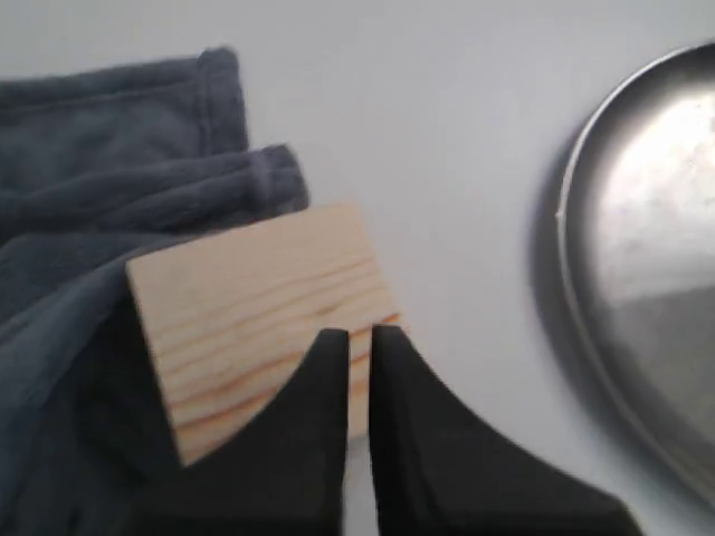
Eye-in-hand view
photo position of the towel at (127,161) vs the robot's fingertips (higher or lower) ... higher
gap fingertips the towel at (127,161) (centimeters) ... 21
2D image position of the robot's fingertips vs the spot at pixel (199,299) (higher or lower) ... lower
